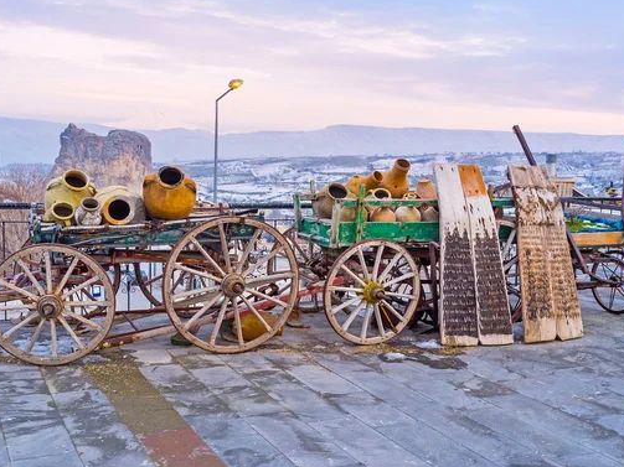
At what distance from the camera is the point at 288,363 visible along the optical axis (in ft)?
17.9

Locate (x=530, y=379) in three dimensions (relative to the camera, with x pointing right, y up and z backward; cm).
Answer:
(159, -107, -513)

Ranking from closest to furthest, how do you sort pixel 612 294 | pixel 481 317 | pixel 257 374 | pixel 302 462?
pixel 302 462
pixel 257 374
pixel 481 317
pixel 612 294

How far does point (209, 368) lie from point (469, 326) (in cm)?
224

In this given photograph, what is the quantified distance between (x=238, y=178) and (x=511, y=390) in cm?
7337

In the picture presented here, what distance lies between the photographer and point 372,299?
5907 millimetres

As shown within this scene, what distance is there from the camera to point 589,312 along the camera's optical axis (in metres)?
7.50

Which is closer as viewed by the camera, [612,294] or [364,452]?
[364,452]

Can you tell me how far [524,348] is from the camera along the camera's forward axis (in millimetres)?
5962

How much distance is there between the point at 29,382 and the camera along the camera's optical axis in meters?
4.83

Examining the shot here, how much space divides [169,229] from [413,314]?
2.25 m

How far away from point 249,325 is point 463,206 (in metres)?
2.13

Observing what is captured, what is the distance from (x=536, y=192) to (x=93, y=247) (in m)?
4.00

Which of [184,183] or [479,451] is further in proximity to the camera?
[184,183]

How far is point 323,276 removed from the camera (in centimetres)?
665

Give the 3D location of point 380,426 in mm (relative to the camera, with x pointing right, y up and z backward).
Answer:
(399, -1133, -4127)

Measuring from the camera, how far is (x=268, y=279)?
19.1 feet

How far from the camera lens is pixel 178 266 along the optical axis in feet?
18.4

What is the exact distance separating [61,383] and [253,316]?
1697 mm

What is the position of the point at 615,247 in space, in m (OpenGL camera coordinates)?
(3.04, -0.14, -7.04)

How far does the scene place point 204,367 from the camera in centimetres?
528

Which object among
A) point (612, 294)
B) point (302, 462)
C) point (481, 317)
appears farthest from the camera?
point (612, 294)
